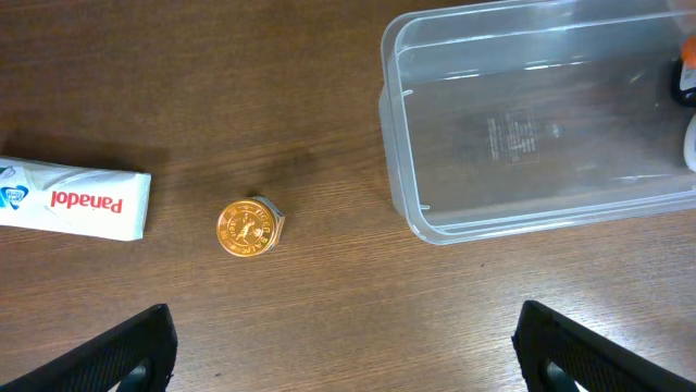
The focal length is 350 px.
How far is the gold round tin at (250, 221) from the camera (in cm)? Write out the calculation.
Physical size ≈ 3.9 cm
Edge pixels: (250, 197), (250, 256)
Size in the image = 256 - 197 = 59 px
Distance = focal length × physical size / size in the image = 350 × 3.9 / 59 = 23.1 cm
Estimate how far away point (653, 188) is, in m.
0.307
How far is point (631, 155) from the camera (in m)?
0.307
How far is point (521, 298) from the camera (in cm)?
29.9
